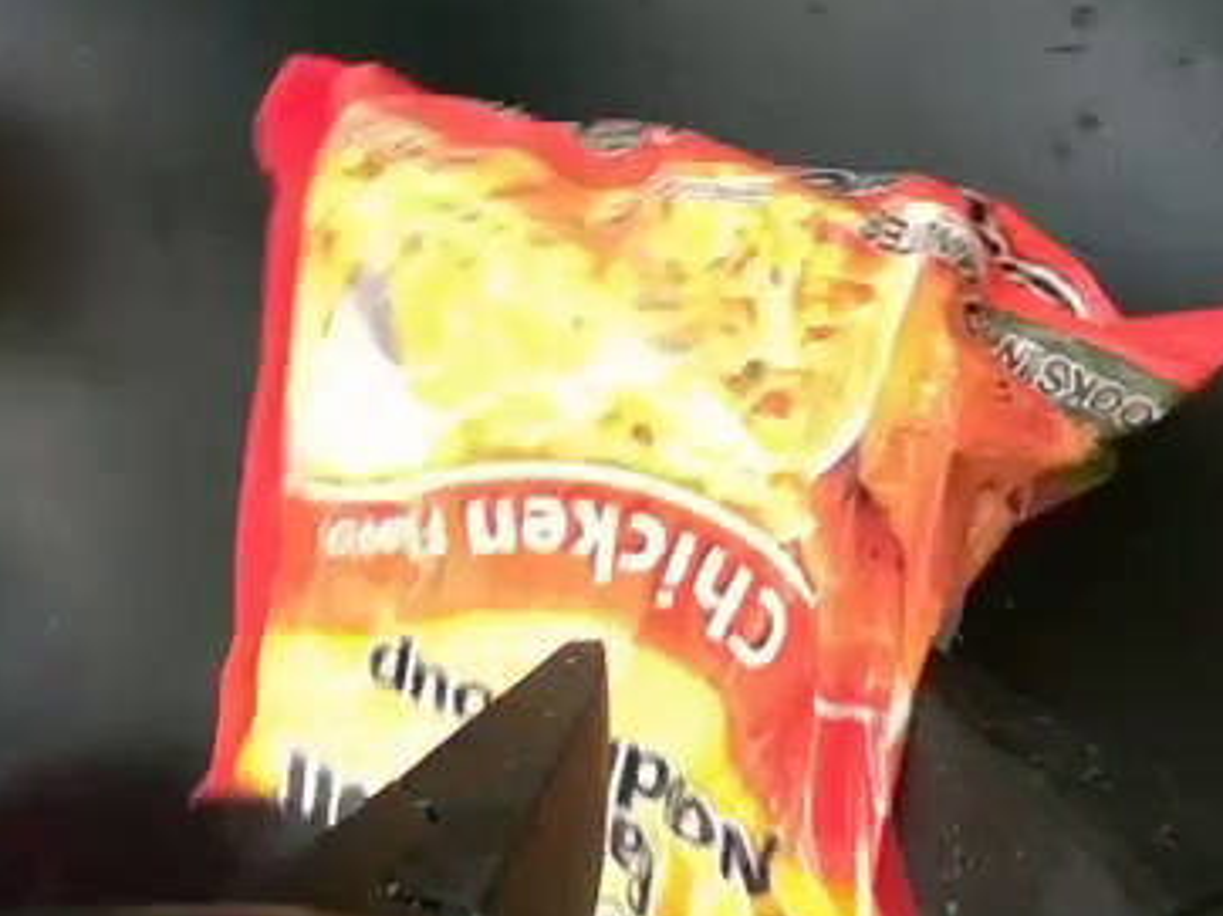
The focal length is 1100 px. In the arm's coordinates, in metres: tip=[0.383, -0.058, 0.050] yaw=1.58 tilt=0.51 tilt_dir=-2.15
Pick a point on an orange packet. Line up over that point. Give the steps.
Orange packet: pixel (738, 890)
Spot straight below the gripper: (749, 687)
Gap right in the image: about 0.001 m
Gap up in the image: about -0.019 m
Image right, in the arm's axes = (cos(yaw), sin(yaw)) = (cos(1.58), sin(1.58)) = (-0.009, 1.000)
Image up, in the arm's axes = (-sin(yaw), cos(yaw)) = (-1.000, -0.009)
Move = gap right * image right + gap up * image up = 0.001 * (-0.009, 1.000) + (-0.019) * (-1.000, -0.009) = (0.019, 0.001) m
Target = tip + move = (0.383, -0.058) + (0.019, 0.001) = (0.402, -0.057) m
Distance to move = sqrt(0.019^2 + 0.001^2) = 0.019 m
Lined up before moving (within 0.02 m)? 0.019 < 0.02, so yes
